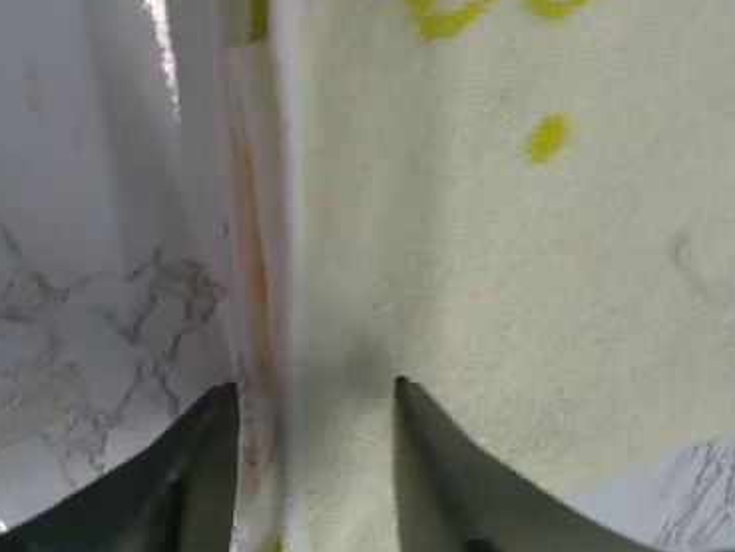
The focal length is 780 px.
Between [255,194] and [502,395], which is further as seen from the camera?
[502,395]

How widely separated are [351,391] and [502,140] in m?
0.054

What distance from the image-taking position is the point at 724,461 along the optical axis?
270 millimetres

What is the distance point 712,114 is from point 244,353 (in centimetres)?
10.4

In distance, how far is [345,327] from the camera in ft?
0.457

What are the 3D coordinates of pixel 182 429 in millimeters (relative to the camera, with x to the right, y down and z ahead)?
(-29, 24, 118)

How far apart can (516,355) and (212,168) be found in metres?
0.075

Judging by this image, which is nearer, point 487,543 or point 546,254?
point 487,543

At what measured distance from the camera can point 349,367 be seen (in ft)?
0.476

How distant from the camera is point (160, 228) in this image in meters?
0.130

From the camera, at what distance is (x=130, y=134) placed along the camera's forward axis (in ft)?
0.396

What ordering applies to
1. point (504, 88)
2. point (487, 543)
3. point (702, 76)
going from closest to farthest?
point (487, 543)
point (504, 88)
point (702, 76)

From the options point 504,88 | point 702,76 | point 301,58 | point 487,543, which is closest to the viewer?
point 487,543

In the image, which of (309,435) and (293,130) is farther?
(309,435)

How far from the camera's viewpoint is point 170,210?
0.130m

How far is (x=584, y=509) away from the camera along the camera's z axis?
0.241m

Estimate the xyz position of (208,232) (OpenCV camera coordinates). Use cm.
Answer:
(-2.8, -0.8, 13.5)

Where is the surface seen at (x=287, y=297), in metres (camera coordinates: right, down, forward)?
(-0.013, 0.004, 0.127)

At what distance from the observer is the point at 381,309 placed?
0.142 meters

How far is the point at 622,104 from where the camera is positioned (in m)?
0.146

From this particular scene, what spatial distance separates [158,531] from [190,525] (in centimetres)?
1.4

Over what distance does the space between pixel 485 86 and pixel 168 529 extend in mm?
83

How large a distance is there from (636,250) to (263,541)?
103 mm
